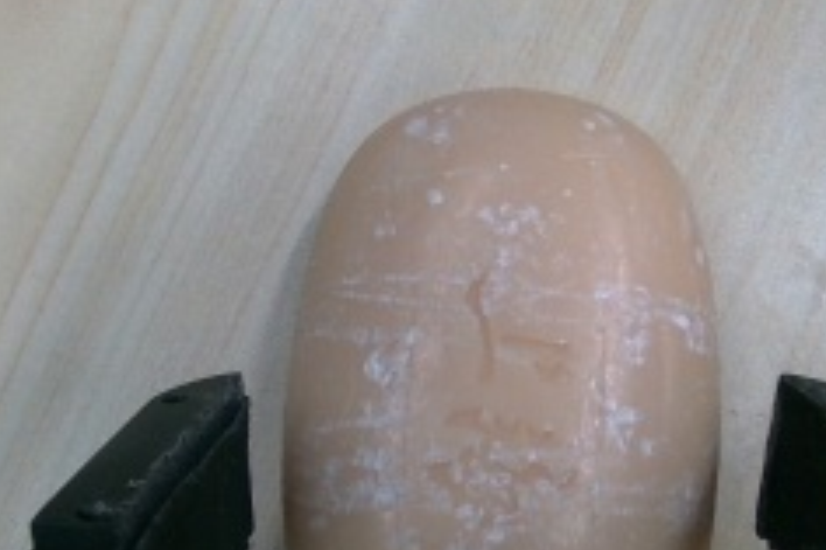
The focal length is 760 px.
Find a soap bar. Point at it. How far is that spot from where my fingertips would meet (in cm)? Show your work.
Where the fingertips would meet: at (506, 425), depth ≈ 11.4 cm
Soap bar: at (498, 457), depth ≈ 9.3 cm
Forward = object depth - fingertip depth = 9.3 - 11.4 = -2.1 cm
Right of the fingertips ≈ -0.3 cm
Down from the fingertips ≈ 0.2 cm
Distance = √(forward² + right² + down²) = √((-2.1)² + (-0.3)² + 0.2²) = 2.1 cm
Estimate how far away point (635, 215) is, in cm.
10.0
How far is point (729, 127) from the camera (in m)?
0.127
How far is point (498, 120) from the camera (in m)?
0.105
